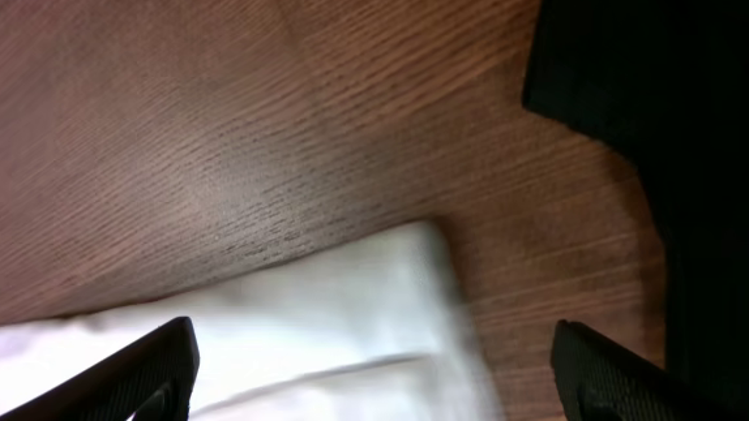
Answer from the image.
Suppose the cloth at (x=667, y=69) gets flicked horizontally so it leaves the picture as soon as possible. Does it go right or left?
Right

Where, left or right, would the cloth at (x=667, y=69) be in a top-bottom flipped copy of the picture?
Right

